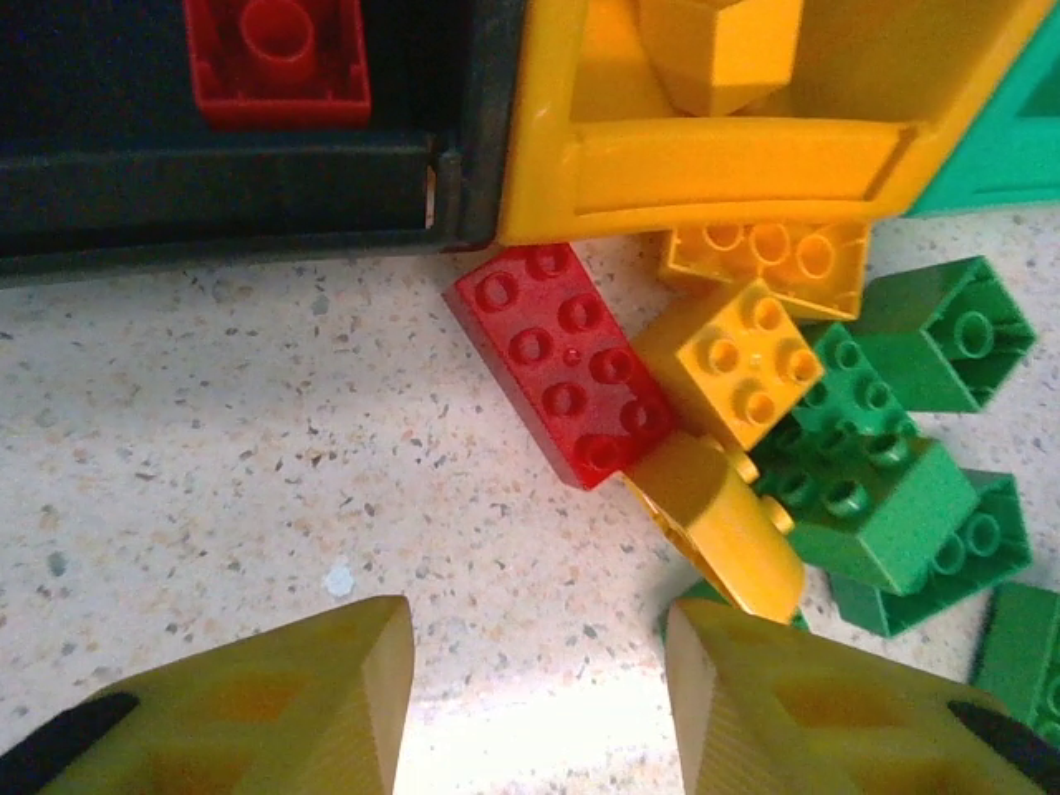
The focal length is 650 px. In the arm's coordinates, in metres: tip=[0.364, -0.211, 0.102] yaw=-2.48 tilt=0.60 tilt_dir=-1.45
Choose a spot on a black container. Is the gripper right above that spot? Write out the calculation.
Black container: pixel (120, 181)
Spot straight below the gripper: (434, 534)
Offset right in the picture: about -0.065 m
Offset up in the picture: about 0.075 m
Picture right, in the arm's axes = (cos(yaw), sin(yaw)) = (cos(-2.48), sin(-2.48)) = (-0.789, -0.614)
Picture up, in the arm's axes = (-sin(yaw), cos(yaw)) = (0.614, -0.789)
Move = offset right * picture right + offset up * picture up = -0.065 * (-0.789, -0.614) + 0.075 * (0.614, -0.789) = (0.097, -0.019) m
New position = tip + move = (0.364, -0.211) + (0.097, -0.019) = (0.461, -0.230) m
Length of the move = sqrt(0.097^2 + (-0.019)^2) = 0.099 m
Lined up (within 0.02 m)? 0.099 >= 0.02, so no
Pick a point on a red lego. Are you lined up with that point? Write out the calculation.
Red lego: pixel (532, 310)
Spot straight below the gripper: (434, 534)
Offset right in the picture: about 0.021 m
Offset up in the picture: about 0.058 m
Picture right, in the arm's axes = (cos(yaw), sin(yaw)) = (cos(-2.48), sin(-2.48)) = (-0.789, -0.614)
Picture up, in the arm's axes = (-sin(yaw), cos(yaw)) = (0.614, -0.789)
Move = offset right * picture right + offset up * picture up = 0.021 * (-0.789, -0.614) + 0.058 * (0.614, -0.789) = (0.019, -0.059) m
New position = tip + move = (0.364, -0.211) + (0.019, -0.059) = (0.383, -0.270) m
Length of the move = sqrt(0.019^2 + (-0.059)^2) = 0.062 m
Lined up (within 0.02 m)? 0.062 >= 0.02, so no
